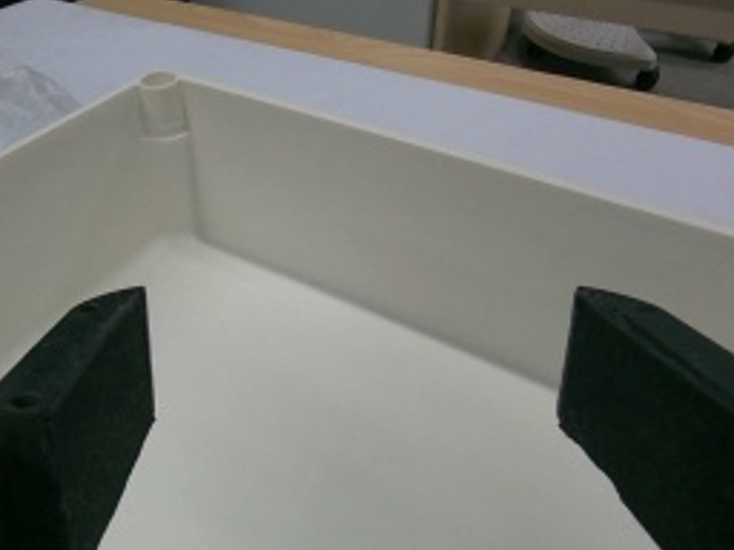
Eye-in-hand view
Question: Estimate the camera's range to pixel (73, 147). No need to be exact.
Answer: 24cm.

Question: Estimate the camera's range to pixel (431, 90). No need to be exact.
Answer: 44cm.

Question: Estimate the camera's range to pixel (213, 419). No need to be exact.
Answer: 23cm.

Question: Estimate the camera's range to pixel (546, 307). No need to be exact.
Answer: 23cm.

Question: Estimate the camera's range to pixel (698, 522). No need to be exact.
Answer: 8cm.

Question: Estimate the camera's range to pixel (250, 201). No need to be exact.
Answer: 28cm.

